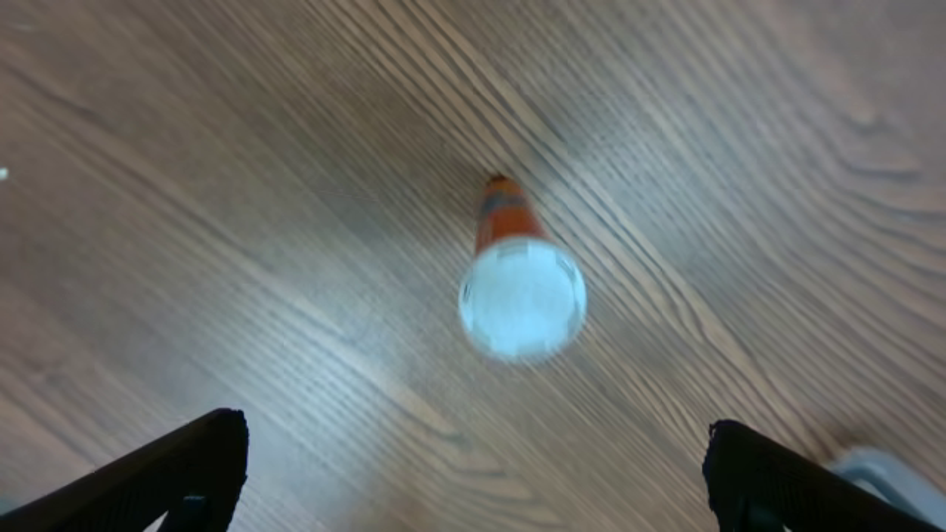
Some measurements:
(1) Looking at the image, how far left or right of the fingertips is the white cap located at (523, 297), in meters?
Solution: right: 0.013m
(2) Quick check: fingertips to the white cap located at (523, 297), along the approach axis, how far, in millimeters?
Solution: 37mm
